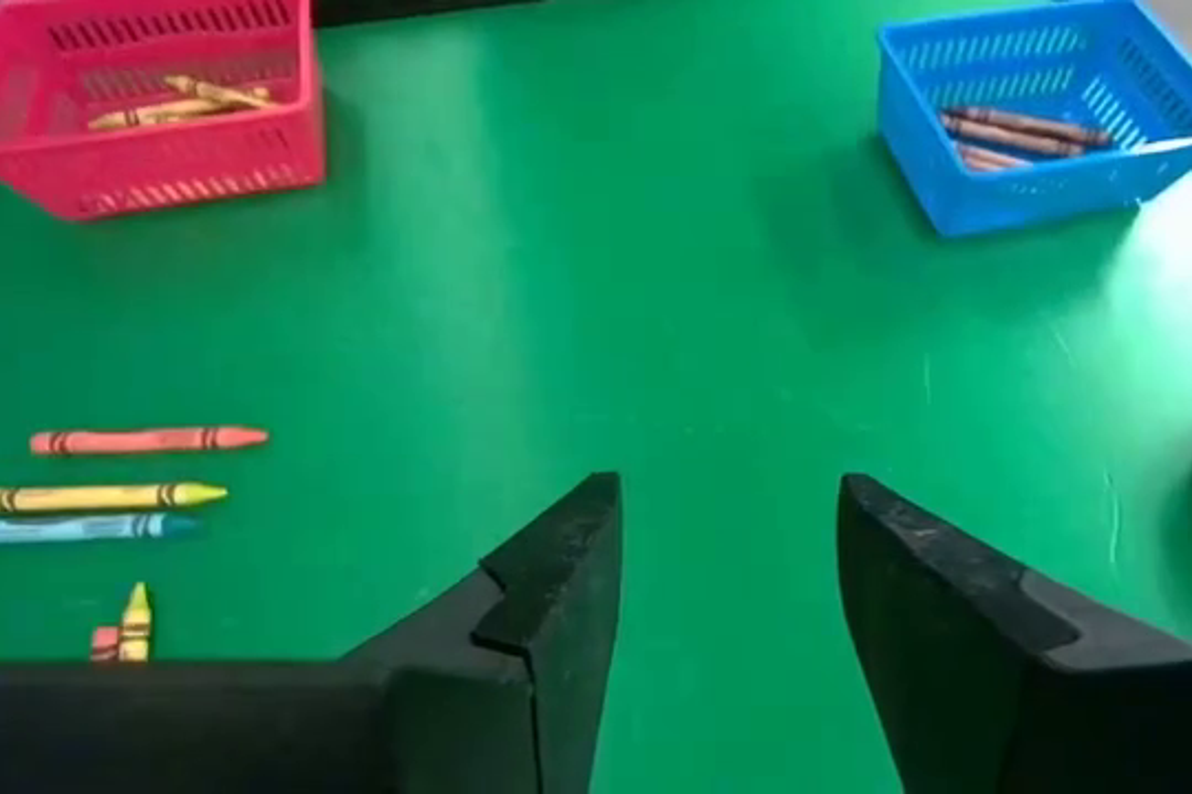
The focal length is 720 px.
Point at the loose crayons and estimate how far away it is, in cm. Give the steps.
Location: (149, 437)
Edge pixels: (29, 444), (268, 437)
Apparent size = sqrt((268 - 29)^2 + (444 - 437)^2) = 239 px
True size: about 9.7 cm
Distance from the camera = focal length * true size / apparent size = 720 * 9.7 / 239 = 29.2 cm
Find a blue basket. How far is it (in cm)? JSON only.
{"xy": [1056, 100], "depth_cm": 42.1}
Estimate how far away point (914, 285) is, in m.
0.355
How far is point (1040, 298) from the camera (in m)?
0.353
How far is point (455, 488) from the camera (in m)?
0.296
